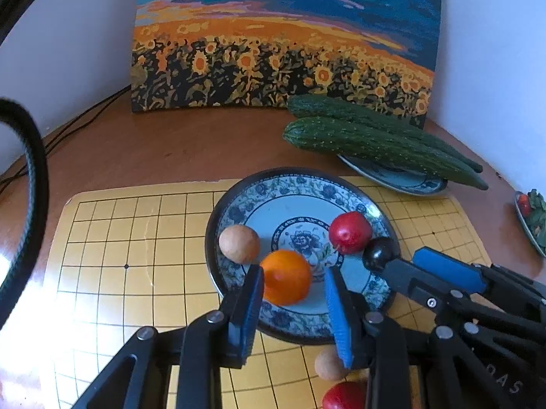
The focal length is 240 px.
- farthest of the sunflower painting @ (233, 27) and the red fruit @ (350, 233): the sunflower painting
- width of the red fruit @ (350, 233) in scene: 32 mm
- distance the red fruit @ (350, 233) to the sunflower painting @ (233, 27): 293 mm
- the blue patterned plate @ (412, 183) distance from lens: 250 mm
